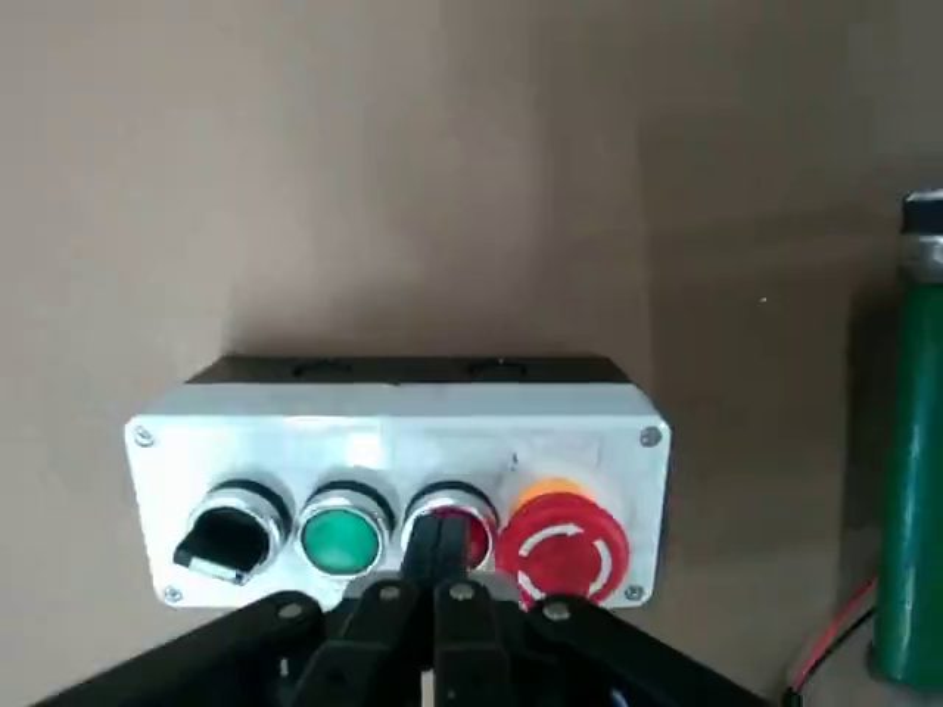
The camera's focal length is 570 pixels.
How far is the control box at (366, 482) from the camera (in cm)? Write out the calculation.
True span ~ 16.9 cm
Edges: (134, 482), (665, 484)
Span in the image = sqrt((665 - 134)**2 + (484 - 482)**2) = 531 px
Distance from the camera = focal length * true span / span in the image = 570 * 16.9 / 531 = 18.1 cm
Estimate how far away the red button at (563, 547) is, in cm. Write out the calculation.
True span ~ 3.8 cm
Edges: (495, 550), (627, 545)
Span in the image = sqrt((627 - 495)**2 + (550 - 545)**2) = 132 px
Distance from the camera = focal length * true span / span in the image = 570 * 3.8 / 132 = 16.4 cm
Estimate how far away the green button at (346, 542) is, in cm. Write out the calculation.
True span ~ 2.3 cm
Edges: (302, 542), (379, 542)
Span in the image = 379 - 302 = 77 px
Distance from the camera = focal length * true span / span in the image = 570 * 2.3 / 77 = 17.0 cm
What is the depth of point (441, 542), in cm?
13.9
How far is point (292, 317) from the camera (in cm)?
23.2
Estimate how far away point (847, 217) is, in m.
0.22
